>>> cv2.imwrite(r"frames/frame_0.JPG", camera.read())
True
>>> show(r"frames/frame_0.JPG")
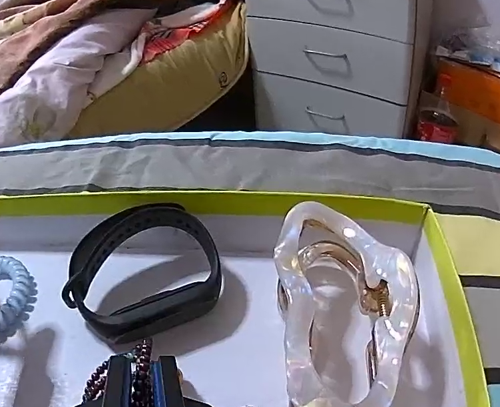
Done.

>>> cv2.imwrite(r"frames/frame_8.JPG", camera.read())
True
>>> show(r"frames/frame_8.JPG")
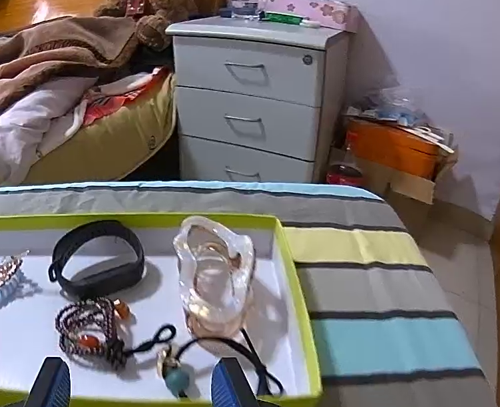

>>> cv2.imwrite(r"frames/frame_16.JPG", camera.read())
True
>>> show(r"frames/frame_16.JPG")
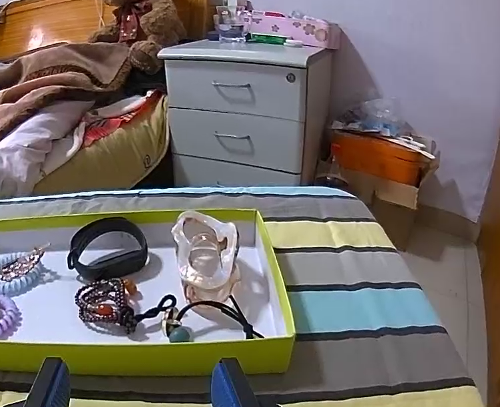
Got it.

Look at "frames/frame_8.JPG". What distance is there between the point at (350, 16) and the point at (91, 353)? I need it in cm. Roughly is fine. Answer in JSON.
{"result_cm": 121}
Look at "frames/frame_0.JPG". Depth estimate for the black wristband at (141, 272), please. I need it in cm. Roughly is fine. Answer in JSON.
{"result_cm": 18}
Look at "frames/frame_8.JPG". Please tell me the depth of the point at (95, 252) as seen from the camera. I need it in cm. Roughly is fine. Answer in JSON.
{"result_cm": 29}
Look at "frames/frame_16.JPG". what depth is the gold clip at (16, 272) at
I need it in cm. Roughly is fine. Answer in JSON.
{"result_cm": 29}
